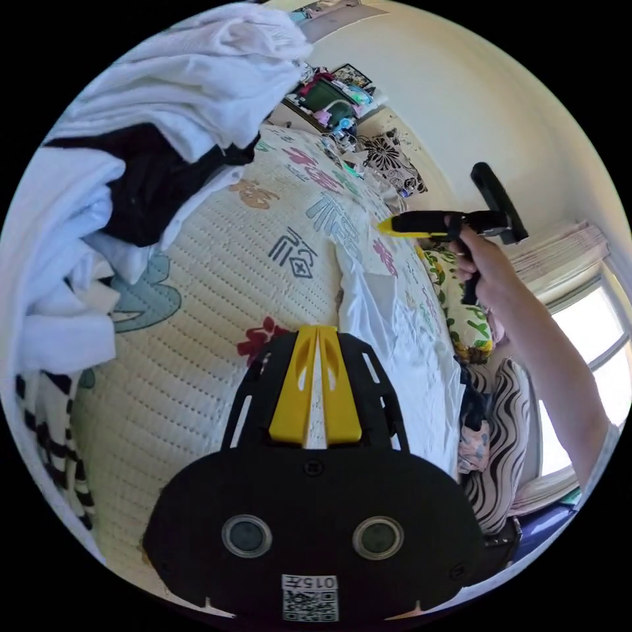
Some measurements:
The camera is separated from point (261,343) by 17 centimetres.
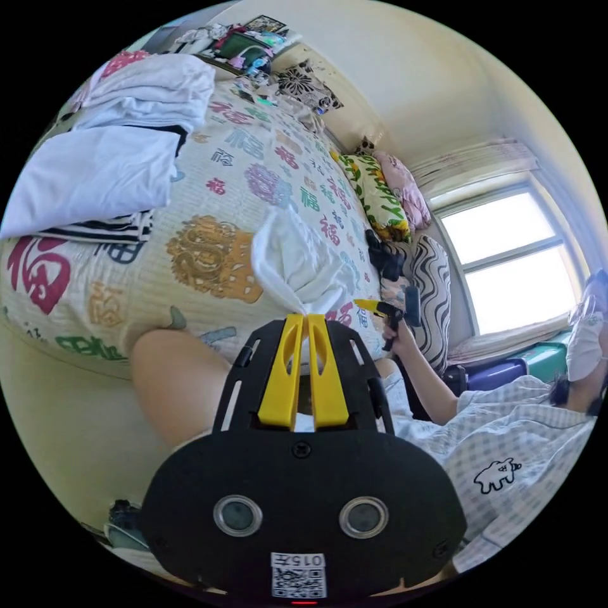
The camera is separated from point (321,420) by 6 centimetres.
